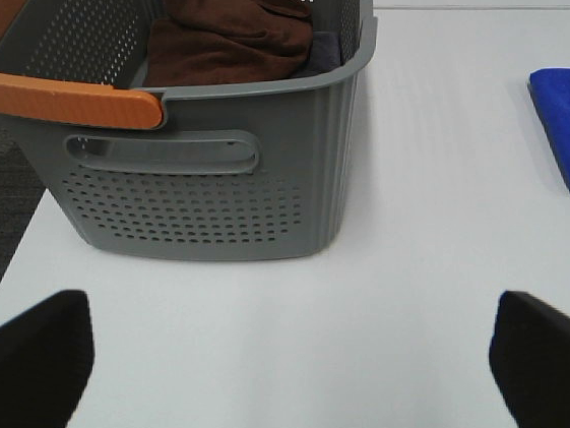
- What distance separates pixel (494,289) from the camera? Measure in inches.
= 15.5
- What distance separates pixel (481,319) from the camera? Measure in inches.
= 14.9
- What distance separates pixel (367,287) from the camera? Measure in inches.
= 15.7
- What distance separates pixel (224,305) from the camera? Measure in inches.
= 15.6
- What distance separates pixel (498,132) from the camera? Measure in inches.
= 19.6
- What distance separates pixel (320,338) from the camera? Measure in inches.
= 14.8
